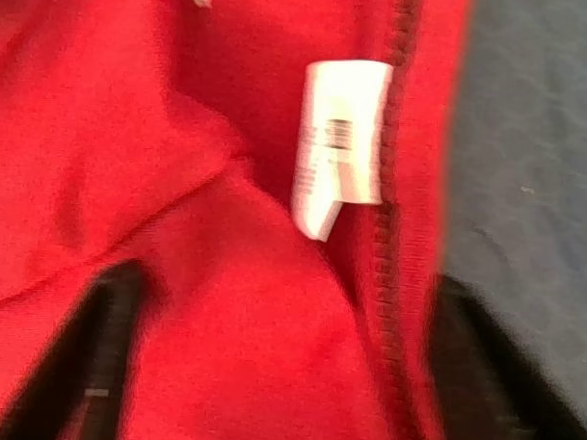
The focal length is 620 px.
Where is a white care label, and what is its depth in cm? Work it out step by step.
Location: (348, 84)
Edge pixels: (334, 220), (347, 60)
Span in pixels = √((347 - 334)² + (220 - 60)²) = 161 px
Actual span ≈ 2.8 cm
Depth = focal length × actual span / span in pixels = 620 × 2.8 / 161 = 10.8 cm
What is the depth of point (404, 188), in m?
0.113
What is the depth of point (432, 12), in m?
0.104
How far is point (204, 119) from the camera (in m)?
0.112
